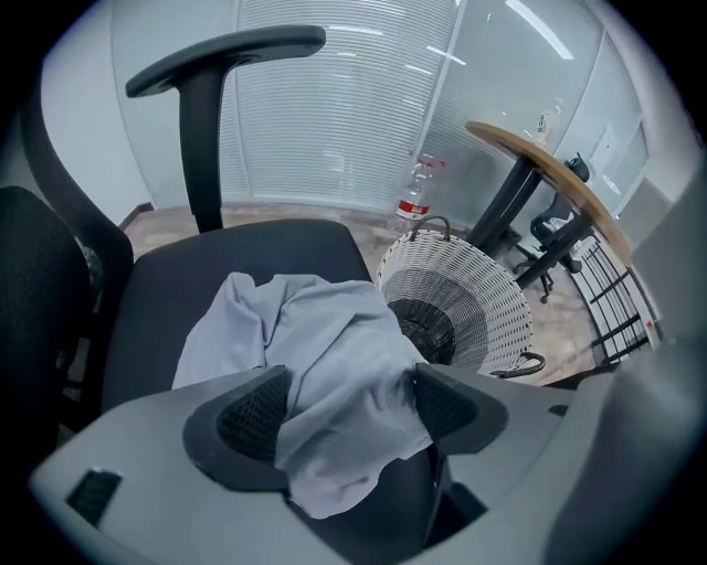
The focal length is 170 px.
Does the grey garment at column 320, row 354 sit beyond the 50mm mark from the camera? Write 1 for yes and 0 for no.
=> 1
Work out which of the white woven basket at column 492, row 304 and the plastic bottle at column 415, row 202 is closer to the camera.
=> Of the white woven basket at column 492, row 304 and the plastic bottle at column 415, row 202, the lower depth value goes to the white woven basket.
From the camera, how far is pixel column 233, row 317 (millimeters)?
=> Measured from the camera, pixel column 233, row 317 is 108mm away.
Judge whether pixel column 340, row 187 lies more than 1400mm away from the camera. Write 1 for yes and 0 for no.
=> 0
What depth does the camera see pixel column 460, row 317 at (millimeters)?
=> The estimated depth of pixel column 460, row 317 from the camera is 558mm.
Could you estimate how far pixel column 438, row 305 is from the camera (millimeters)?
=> From the viewpoint of this photo, pixel column 438, row 305 is 613mm away.
